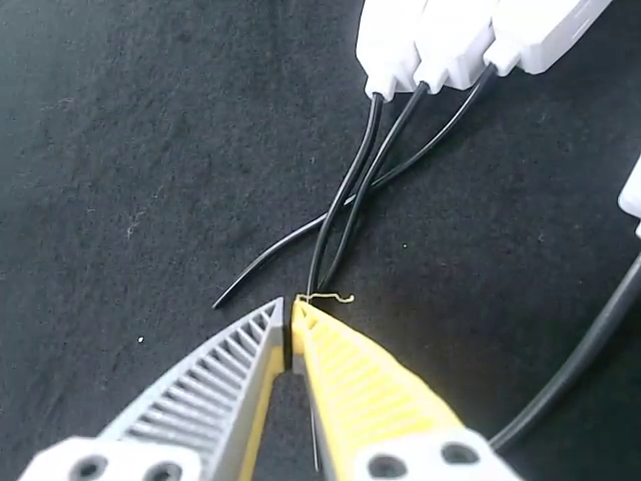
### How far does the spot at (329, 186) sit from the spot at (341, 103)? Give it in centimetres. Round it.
About 4 cm.

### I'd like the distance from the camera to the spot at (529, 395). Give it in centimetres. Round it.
About 14 cm.

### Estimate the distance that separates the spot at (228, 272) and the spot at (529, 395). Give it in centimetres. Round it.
About 12 cm.

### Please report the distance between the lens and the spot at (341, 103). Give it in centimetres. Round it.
About 19 cm.

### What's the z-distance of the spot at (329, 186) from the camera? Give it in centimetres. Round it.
About 18 cm.

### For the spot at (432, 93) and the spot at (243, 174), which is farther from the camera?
The spot at (243, 174).

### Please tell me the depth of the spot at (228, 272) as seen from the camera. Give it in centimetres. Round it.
About 19 cm.

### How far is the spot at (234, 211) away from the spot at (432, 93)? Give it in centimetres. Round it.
About 9 cm.

